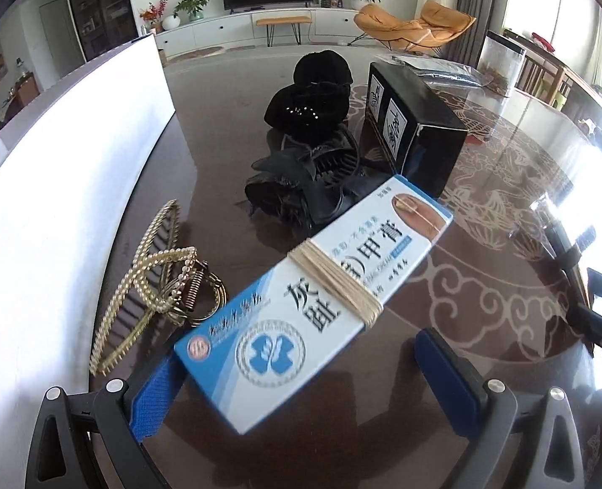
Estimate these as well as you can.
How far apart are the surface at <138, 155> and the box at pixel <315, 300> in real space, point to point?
~19.0 centimeters
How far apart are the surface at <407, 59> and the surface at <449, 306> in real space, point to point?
~40.2 centimeters
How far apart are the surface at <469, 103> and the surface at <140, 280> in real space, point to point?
~40.3 centimeters
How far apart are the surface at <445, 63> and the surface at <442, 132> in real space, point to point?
~40.6 centimeters
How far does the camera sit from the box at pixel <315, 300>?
~9.5 centimeters
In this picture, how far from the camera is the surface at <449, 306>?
~11.8 centimeters
